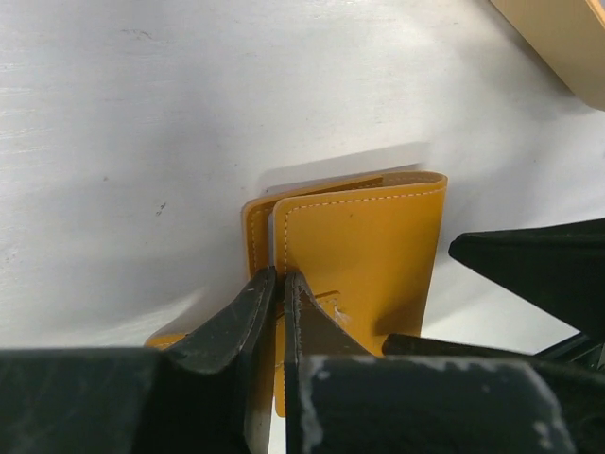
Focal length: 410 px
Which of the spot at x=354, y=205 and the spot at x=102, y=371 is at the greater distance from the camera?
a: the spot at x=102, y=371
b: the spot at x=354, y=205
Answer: b
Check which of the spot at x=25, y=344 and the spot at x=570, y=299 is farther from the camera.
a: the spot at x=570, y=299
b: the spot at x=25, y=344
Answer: a
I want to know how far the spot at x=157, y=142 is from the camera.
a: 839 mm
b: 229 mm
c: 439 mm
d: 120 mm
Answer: d
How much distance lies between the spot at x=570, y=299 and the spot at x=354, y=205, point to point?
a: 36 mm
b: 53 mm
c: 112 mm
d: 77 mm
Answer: c
